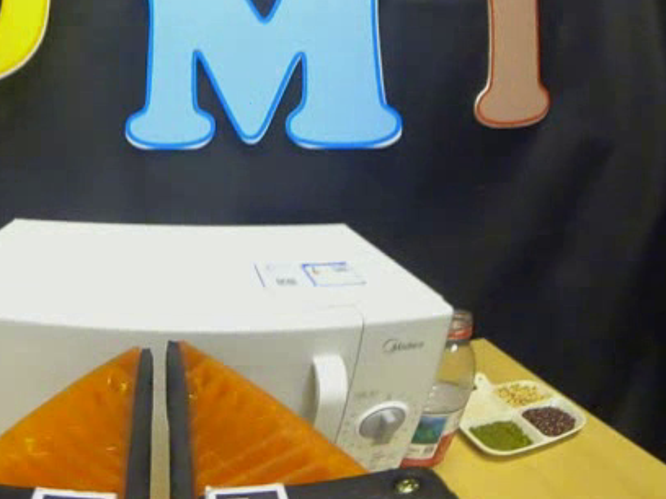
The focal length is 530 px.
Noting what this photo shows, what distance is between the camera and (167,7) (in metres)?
0.561

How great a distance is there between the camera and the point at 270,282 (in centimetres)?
44.0

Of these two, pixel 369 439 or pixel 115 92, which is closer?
pixel 369 439

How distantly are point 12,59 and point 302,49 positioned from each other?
1.217 feet

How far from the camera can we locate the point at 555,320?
0.830m

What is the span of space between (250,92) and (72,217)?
289mm

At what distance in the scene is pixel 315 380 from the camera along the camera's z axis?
1.221 ft

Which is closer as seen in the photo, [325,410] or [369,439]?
[325,410]

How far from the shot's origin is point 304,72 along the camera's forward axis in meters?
0.613

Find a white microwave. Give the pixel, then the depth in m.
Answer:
(147, 323), 0.337 m

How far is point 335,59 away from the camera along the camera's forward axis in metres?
0.617

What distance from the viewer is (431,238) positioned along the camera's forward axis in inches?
28.83

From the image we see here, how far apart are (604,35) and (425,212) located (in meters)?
0.442

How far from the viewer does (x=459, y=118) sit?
0.683 meters

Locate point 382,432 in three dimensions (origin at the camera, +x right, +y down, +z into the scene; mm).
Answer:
(49, 169, 410)

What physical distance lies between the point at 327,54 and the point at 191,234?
29.6 centimetres

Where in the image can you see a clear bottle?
[448,397]

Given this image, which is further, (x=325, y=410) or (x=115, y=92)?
(x=115, y=92)

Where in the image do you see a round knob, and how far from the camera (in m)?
(382, 424), 0.405 m

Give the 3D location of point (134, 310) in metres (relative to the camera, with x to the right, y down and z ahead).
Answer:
(-0.133, 0.052, 0.353)
